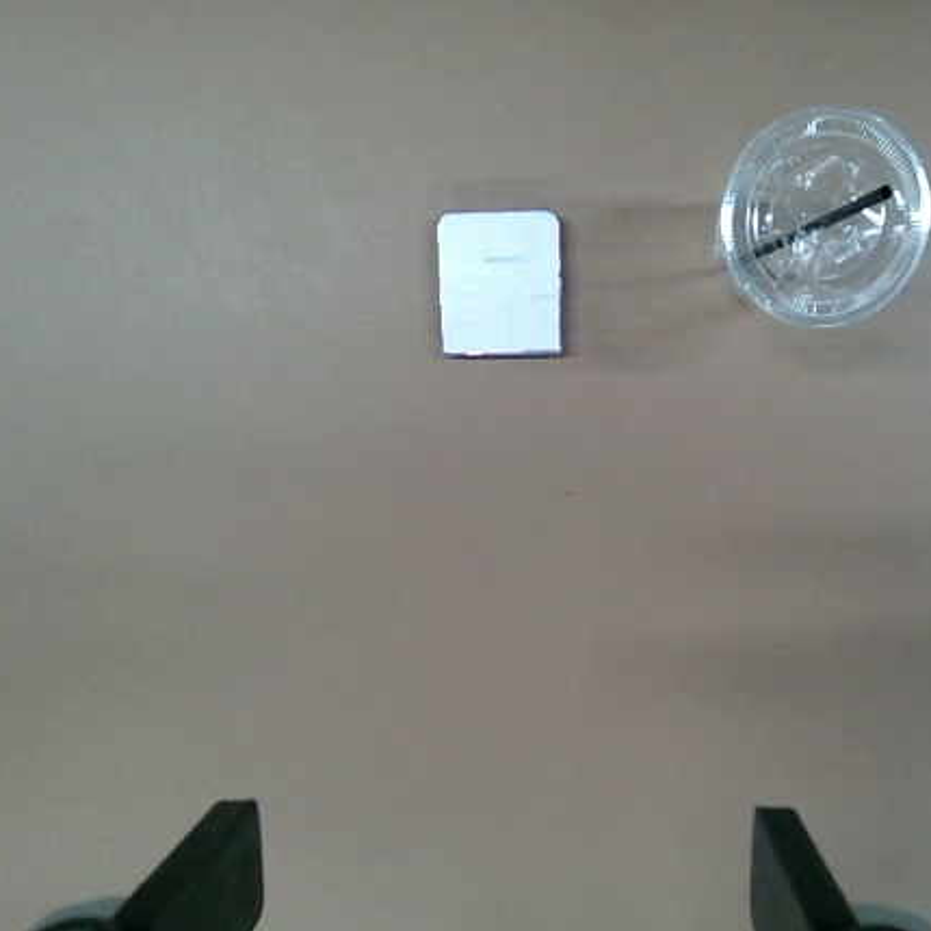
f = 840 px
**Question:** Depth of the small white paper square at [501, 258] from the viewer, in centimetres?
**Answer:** Its depth is about 50.8cm.

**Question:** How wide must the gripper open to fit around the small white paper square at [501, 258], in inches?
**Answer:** 2.9in wide.

